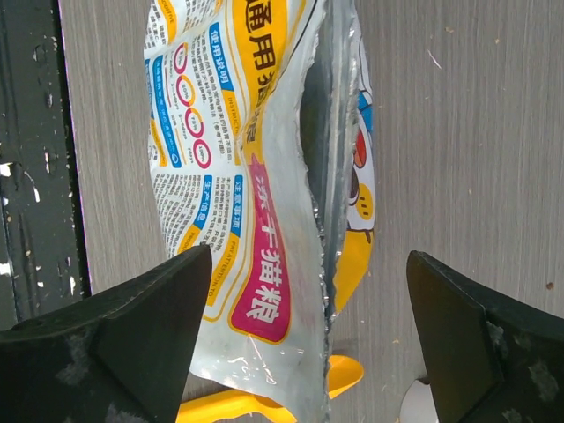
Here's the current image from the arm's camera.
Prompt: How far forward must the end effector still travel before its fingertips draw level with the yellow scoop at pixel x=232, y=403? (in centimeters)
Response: approx. 1.7 centimeters

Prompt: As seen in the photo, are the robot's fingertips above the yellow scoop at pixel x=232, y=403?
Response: yes

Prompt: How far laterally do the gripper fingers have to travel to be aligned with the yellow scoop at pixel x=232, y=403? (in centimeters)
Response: left 8.3 centimeters

